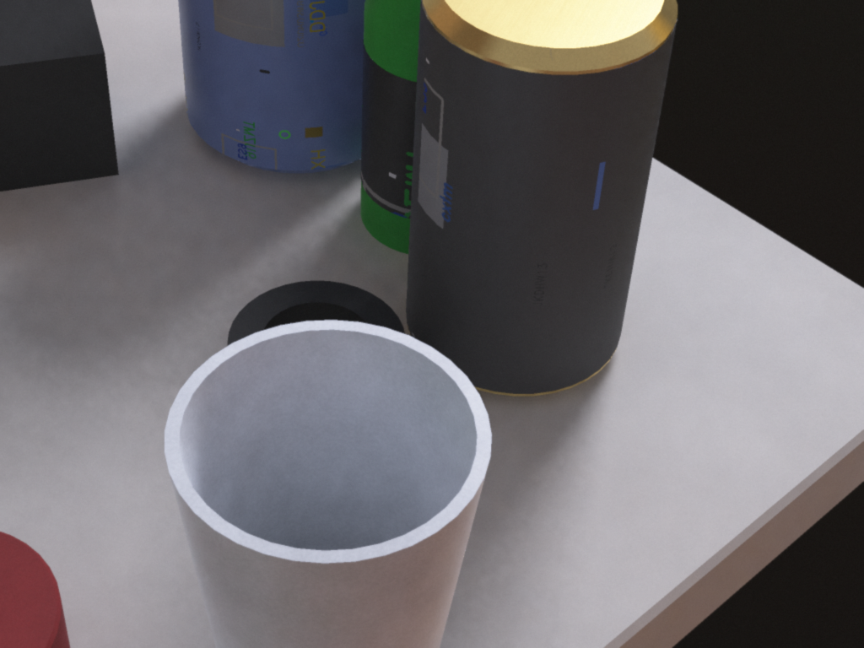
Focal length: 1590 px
Along the optical axis, point 834,105 is offset behind point 383,572 by 52 centimeters.
Relative to the camera, the can located at 531,181 sits at a depth of 41 centimeters.
Of point 648,79 and point 100,129, the one sitting further away is point 100,129.
